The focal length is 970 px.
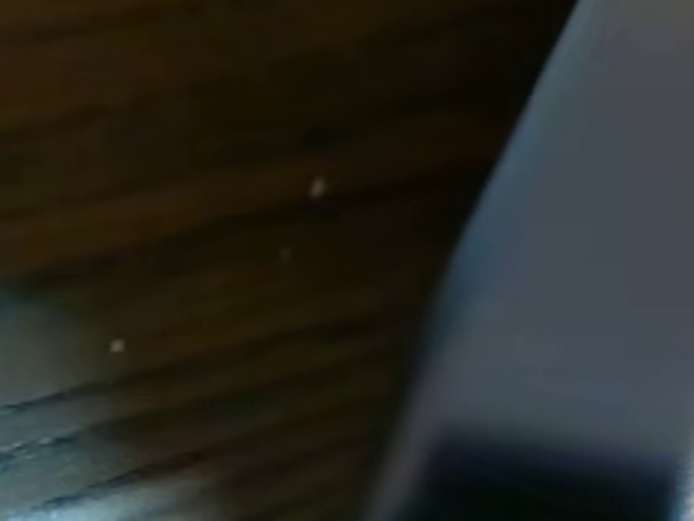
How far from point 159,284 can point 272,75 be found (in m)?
0.019

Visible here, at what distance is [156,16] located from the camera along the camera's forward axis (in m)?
0.065

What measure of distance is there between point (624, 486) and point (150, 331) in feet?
0.153

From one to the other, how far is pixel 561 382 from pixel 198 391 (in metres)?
0.048

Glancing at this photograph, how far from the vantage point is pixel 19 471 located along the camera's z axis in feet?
0.272

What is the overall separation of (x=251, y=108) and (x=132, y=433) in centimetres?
3.1

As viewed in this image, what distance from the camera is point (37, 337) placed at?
0.076m

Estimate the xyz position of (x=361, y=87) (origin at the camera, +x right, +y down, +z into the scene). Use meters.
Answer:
(0.001, -0.013, 0.075)

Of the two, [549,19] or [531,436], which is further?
[549,19]

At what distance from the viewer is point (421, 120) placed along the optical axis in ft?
0.262

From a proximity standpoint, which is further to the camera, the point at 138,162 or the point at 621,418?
the point at 138,162

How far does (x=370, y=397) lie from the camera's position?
3.86 inches

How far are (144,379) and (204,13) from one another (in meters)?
0.032

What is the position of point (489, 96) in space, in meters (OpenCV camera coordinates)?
(0.012, -0.014, 0.081)

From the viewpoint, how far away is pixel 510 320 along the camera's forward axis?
4.7 cm

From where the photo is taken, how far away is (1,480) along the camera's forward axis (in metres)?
0.083

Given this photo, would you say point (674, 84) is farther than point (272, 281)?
No

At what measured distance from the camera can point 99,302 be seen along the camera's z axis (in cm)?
7.6

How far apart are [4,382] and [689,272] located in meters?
0.052

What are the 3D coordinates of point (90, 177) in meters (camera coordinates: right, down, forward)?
(-0.017, -0.006, 0.070)

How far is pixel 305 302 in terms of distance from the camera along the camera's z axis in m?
0.086
